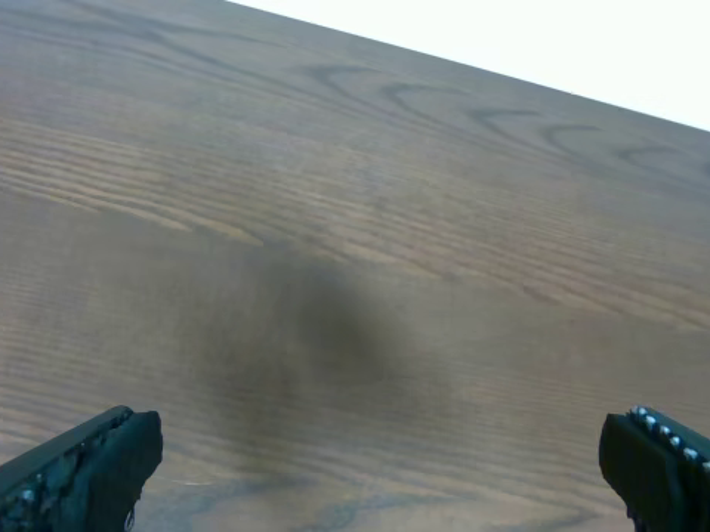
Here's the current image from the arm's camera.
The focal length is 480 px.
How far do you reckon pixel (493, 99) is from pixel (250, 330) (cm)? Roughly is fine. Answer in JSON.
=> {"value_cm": 42}
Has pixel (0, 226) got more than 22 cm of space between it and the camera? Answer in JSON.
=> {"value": true}
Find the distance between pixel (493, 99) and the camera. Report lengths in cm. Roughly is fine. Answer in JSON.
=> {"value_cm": 59}
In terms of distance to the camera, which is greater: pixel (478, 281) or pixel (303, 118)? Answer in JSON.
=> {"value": "pixel (303, 118)"}
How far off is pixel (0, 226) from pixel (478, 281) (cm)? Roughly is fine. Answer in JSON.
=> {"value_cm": 39}
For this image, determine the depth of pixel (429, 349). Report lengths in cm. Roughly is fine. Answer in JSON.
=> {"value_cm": 39}
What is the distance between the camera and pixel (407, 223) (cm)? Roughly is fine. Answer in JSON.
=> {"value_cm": 46}
